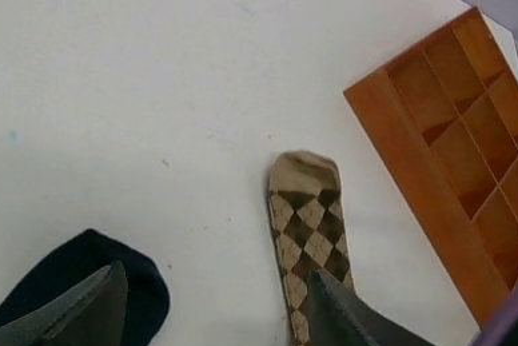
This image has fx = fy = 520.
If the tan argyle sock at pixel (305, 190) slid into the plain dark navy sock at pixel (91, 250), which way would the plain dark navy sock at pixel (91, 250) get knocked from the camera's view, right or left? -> left
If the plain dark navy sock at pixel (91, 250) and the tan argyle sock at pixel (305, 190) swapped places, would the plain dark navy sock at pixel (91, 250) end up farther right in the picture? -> yes
